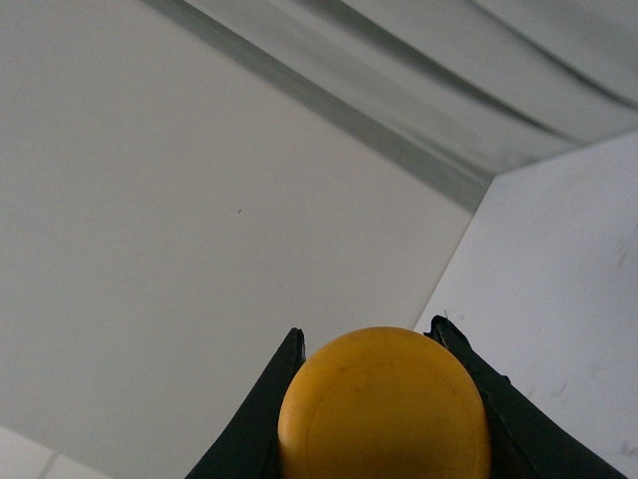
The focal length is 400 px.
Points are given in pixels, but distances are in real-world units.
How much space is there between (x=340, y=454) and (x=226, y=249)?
77.1cm

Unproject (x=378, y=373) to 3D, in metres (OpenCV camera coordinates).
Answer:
(0.010, 0.022, 0.068)

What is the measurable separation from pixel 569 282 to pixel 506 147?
0.297m

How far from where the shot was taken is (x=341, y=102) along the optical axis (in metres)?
0.809

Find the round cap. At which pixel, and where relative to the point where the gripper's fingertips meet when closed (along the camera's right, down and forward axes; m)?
[384, 404], offset (0.003, 0.004, -0.034)

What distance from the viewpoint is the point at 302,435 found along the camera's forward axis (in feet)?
0.215

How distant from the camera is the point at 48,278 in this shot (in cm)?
78.4

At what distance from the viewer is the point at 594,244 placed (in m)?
0.487

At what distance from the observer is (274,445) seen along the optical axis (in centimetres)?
6.4

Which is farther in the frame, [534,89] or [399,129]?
[399,129]

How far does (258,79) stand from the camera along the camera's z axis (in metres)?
0.788

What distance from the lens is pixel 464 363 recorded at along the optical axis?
7.9 centimetres

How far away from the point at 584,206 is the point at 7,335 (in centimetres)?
104.3

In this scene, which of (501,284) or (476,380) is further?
(501,284)

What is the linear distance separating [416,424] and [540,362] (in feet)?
1.601

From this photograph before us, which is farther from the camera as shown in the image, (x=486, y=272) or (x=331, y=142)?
(x=331, y=142)

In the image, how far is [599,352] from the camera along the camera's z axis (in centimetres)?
40.4

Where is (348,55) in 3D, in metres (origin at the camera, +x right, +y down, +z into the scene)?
(0.045, -0.298, 0.624)
